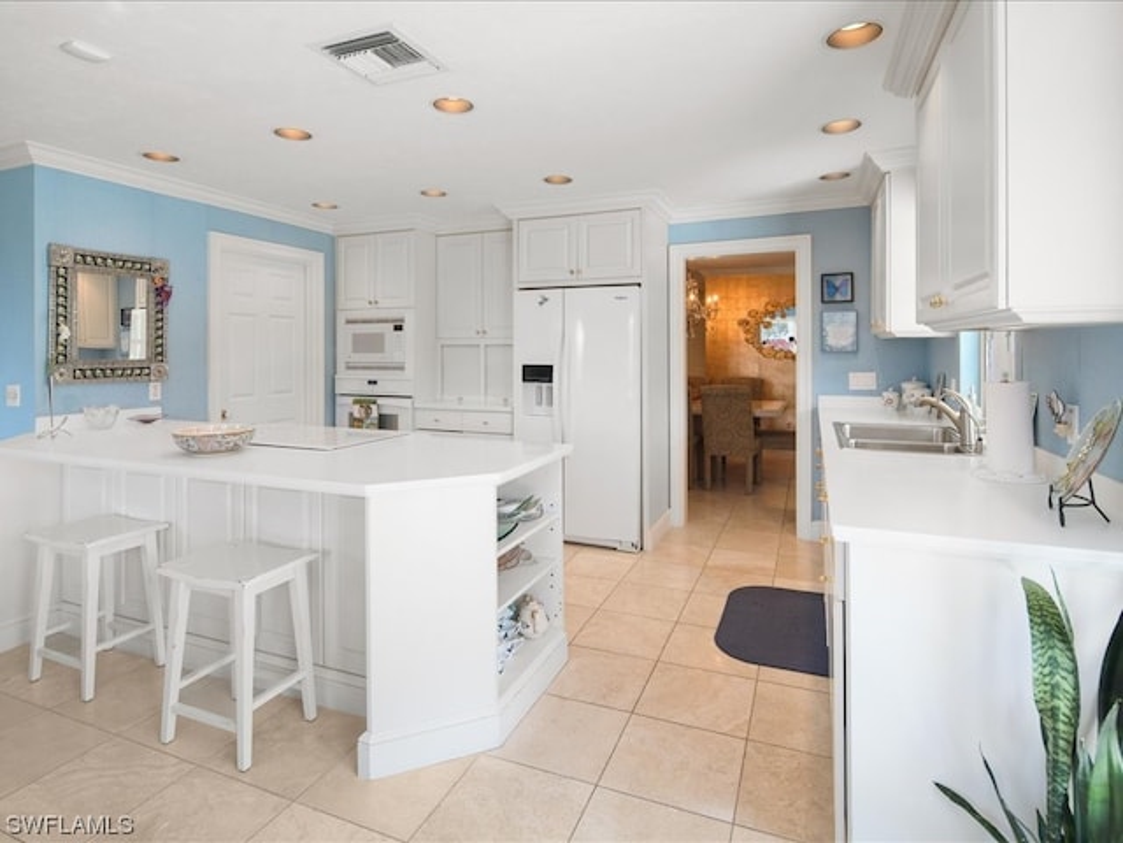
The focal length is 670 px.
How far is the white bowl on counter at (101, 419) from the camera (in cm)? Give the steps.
Edge pixels: (82, 417), (119, 414)
Physical size ≈ 17.7 cm
Apparent size = √((119 − 82)² + (417 − 414)²) = 37 px
Depth = focal length × physical size / apparent size = 670 × 17.7 / 37 = 320.5 cm
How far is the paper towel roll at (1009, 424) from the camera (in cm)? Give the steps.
Edge pixels: (1011, 380), (1011, 479)
Physical size ≈ 29.2 cm
Apparent size = 479 − 380 = 99 px
Depth = focal length × physical size / apparent size = 670 × 29.2 / 99 = 197.6 cm
